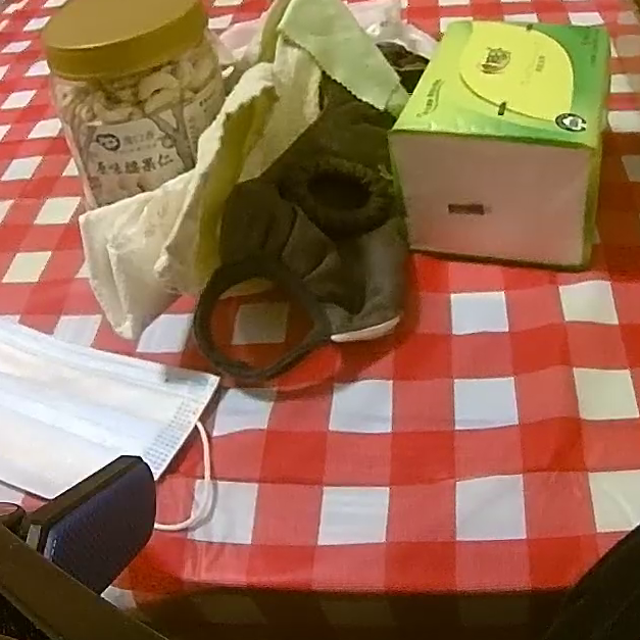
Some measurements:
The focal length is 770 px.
Prompt: Is the tissue box located at <509, 138> less than 2 inches wide from edge to edge?
A. No
B. Yes
Response: A.

Prompt: With the wrist camera held in place, toward which side should the tissue box located at <509, 138> be moved to centre it horizontally in the image?
A. left
B. right
Response: A.

